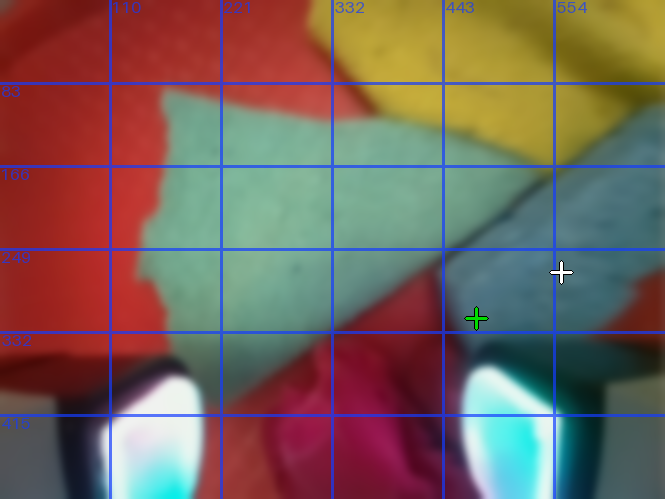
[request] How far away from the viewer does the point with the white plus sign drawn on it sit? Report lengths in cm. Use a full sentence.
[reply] Measured from the camera, the point with the white plus sign drawn on it is 6.8 cm away.
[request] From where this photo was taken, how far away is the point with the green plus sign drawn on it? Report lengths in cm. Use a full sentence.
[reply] The point with the green plus sign drawn on it appears at a camera distance of 7.3 cm.
